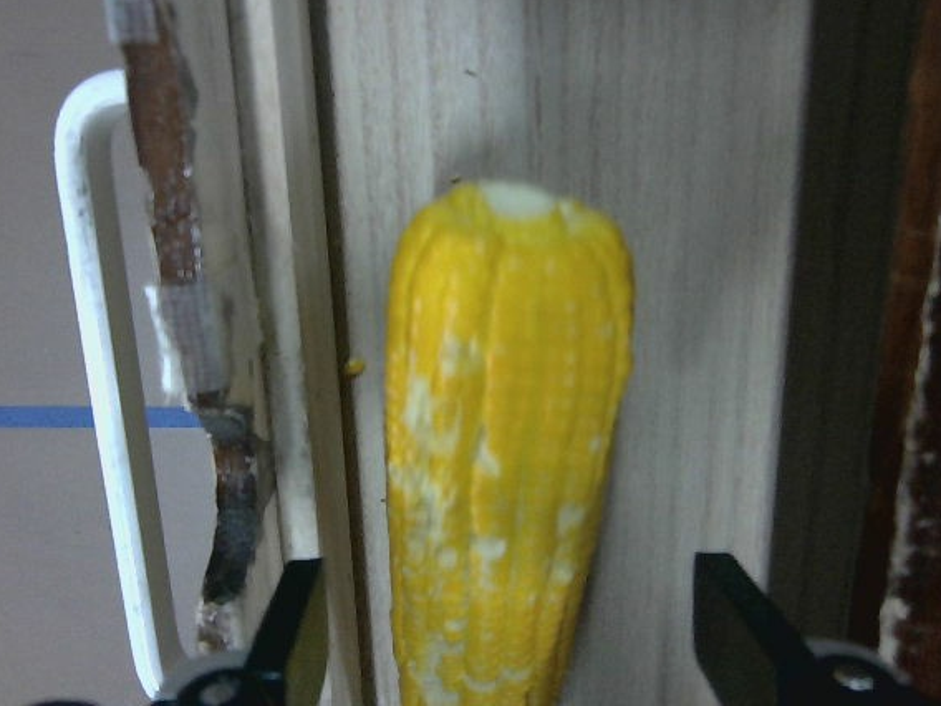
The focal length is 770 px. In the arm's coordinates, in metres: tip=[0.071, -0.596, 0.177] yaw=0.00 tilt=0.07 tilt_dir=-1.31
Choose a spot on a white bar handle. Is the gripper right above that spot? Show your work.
White bar handle: pixel (90, 113)
Where the gripper would land: (505, 583)
Error right in the picture: about -0.088 m
Error up in the picture: about 0.099 m
Picture right, in the arm's axes = (cos(yaw), sin(yaw)) = (cos(0.00), sin(0.00)) = (1.000, 0.000)
Picture up, in the arm's axes = (-sin(yaw), cos(yaw)) = (0.000, 1.000)
Move = error right * picture right + error up * picture up = -0.088 * (1.000, 0.000) + 0.099 * (0.000, 1.000) = (-0.088, 0.099) m
Goal = tip + move = (0.071, -0.596) + (-0.088, 0.099) = (-0.017, -0.497) m
Distance to move = sqrt((-0.088)^2 + 0.099^2) = 0.132 m
Lined up (within 0.02 m)? 0.132 >= 0.02, so no
